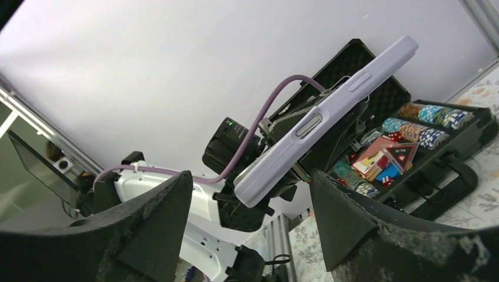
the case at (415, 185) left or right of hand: right
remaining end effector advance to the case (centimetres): 14.2
